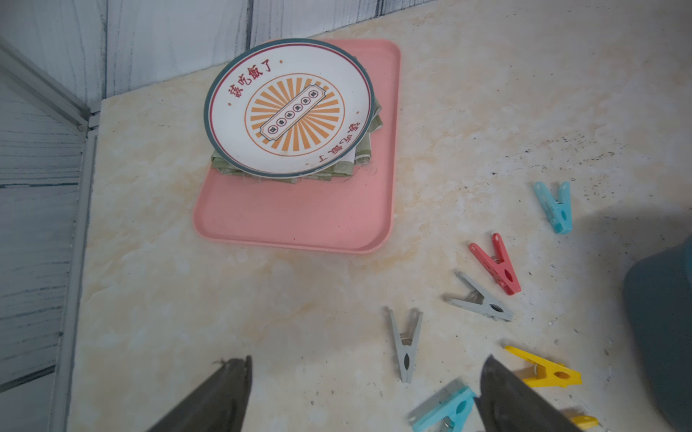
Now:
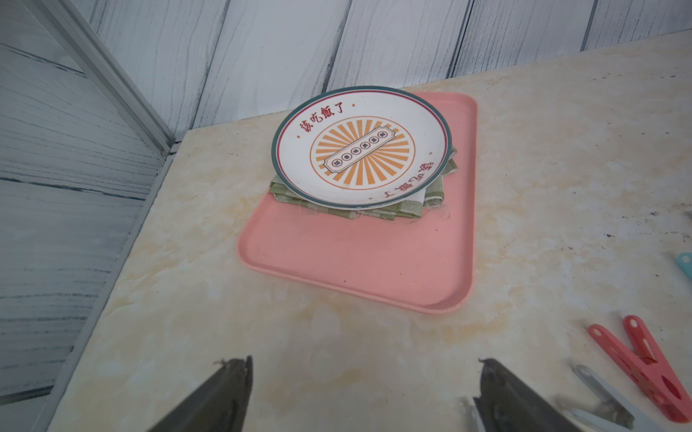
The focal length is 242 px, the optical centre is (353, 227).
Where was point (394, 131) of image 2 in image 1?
[324, 89]
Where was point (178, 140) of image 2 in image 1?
[95, 111]
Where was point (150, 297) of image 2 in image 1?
[123, 279]
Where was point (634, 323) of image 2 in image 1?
[496, 238]
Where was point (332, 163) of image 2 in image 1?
[268, 130]
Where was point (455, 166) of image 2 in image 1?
[381, 123]
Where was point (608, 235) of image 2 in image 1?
[493, 173]
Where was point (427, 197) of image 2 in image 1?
[357, 155]
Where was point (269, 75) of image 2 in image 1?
[182, 26]
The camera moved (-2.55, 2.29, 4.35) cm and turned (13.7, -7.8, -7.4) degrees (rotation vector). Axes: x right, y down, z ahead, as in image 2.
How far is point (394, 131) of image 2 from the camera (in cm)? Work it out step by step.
Match in image 1: (324, 89)
Lens distortion: small, but non-square pixels can throw off triangulation
Depth: about 29.7 cm
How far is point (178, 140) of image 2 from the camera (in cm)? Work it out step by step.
Match in image 1: (95, 111)
Lens distortion: small
Without the rotation = (95, 111) rotated by (-13.7, 7.8, 7.4) degrees = (184, 161)
Parallax in y = 161 - 140 = 21 px
Pixels from centre = 161 - 227 = -66 px
Depth = (focal length * move down - pixels from centre * move ahead) / parallax = (242 * 2.29 - (-66) * 4.35) / 21 = (554.18 - (-287.1)) / 21 = 841.28 / 21 = 40.1 cm
